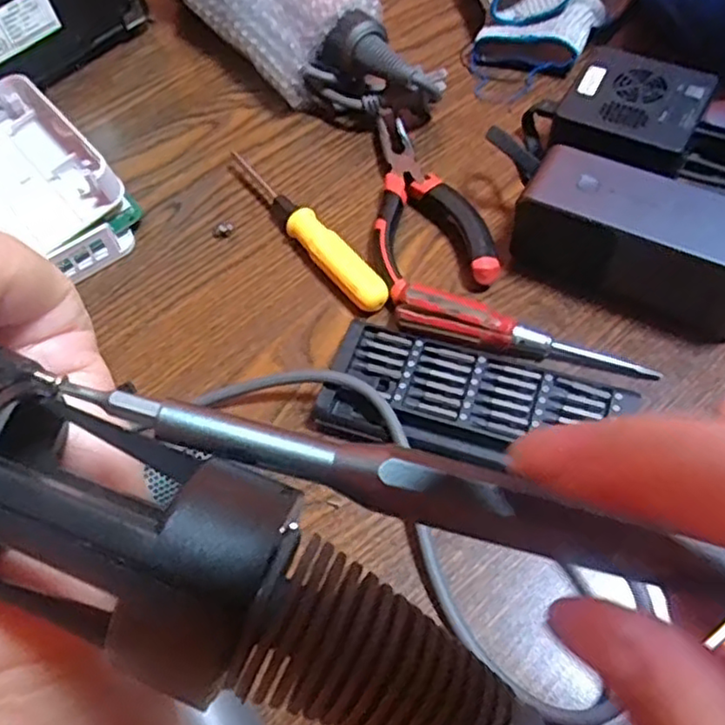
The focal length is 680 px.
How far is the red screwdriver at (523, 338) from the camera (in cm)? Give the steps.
Edge pixels: (394, 303), (657, 372)
Physical size parallel to the image plane: about 14.7 cm
Apparent size = sqrt((657 - 394)^2 + (372 - 303)^2) = 272 px
Distance from the camera = focal length * physical size / apparent size = 680 * 14.7 / 272 = 36.8 cm
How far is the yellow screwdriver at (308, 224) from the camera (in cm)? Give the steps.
Edge pixels: (232, 154), (383, 306)
Physical size parallel to the image plane: about 13.3 cm
Apparent size = sqrt((383 - 232)^2 + (306 - 154)^2) = 214 px
Distance from the camera = focal length * physical size / apparent size = 680 * 13.3 / 214 = 42.3 cm
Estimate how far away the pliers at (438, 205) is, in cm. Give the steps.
Edge pixels: (392, 111), (392, 288)
Physical size parallel to the image plane: about 11.1 cm
Apparent size = 288 - 111 = 177 px
Distance from the camera = focal length * physical size / apparent size = 680 * 11.1 / 177 = 42.6 cm
